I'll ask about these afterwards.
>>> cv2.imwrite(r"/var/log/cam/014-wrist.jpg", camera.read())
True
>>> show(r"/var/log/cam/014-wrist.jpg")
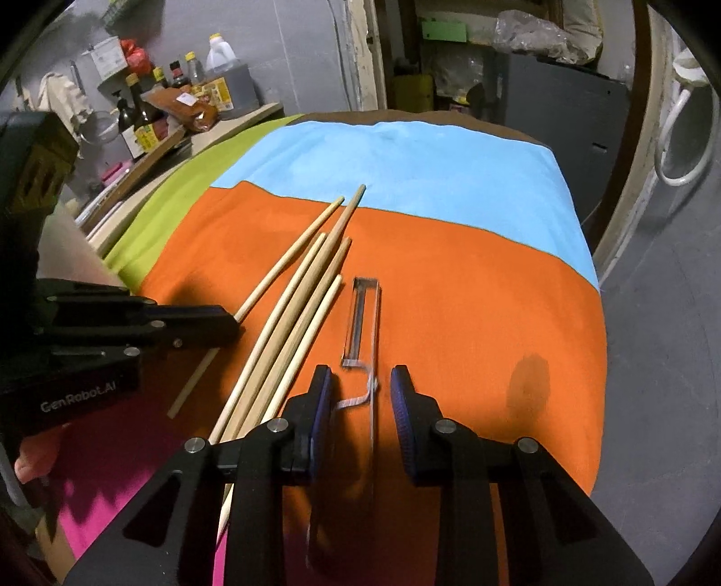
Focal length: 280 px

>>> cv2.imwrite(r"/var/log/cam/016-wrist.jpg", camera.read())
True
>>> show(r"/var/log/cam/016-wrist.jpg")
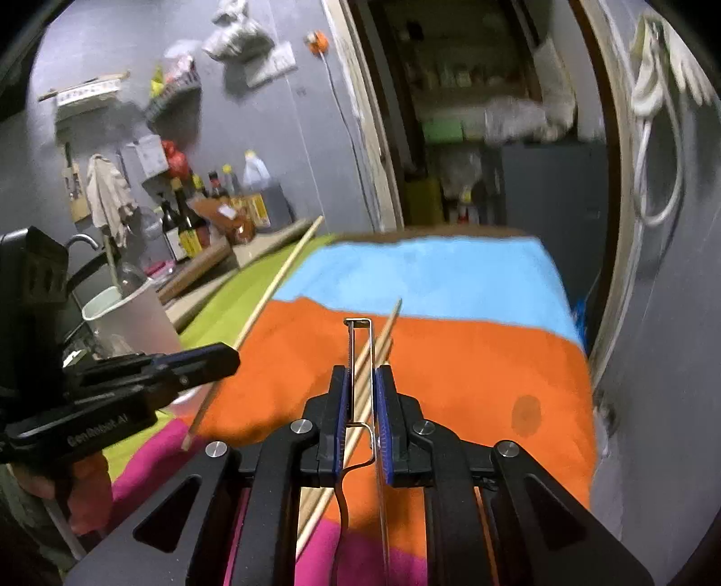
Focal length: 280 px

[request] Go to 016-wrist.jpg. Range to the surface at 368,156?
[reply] approx. 64.1 centimetres
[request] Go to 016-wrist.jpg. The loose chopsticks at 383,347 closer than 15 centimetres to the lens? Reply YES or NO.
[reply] NO
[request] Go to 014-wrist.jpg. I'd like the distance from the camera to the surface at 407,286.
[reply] approx. 14.9 centimetres
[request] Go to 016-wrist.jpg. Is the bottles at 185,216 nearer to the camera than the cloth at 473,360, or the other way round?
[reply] the cloth
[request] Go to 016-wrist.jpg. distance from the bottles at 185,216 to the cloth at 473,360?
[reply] approx. 85.2 centimetres
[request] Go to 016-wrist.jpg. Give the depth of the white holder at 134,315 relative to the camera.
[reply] approx. 17.4 centimetres
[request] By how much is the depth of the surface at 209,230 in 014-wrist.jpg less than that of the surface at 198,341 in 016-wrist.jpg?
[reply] 12.3 centimetres
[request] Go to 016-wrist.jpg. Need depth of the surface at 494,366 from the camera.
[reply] approx. 19.1 centimetres
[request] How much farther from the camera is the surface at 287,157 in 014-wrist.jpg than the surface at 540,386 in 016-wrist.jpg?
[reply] 8.3 centimetres
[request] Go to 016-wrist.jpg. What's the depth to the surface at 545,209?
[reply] approx. 81.8 centimetres
